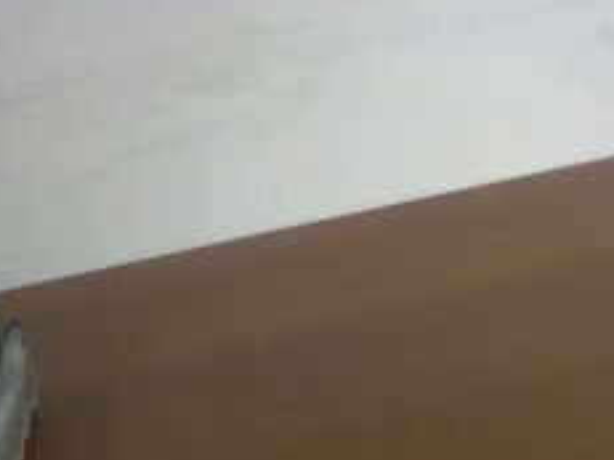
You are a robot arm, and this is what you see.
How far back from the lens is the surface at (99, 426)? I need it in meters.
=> 0.441 meters
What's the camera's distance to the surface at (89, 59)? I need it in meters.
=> 0.574 meters
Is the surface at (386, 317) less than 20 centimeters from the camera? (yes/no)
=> no
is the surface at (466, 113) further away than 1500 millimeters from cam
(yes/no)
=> no
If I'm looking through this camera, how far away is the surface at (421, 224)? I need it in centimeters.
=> 62.7 centimeters
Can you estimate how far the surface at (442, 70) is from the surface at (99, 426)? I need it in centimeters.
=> 36.0 centimeters
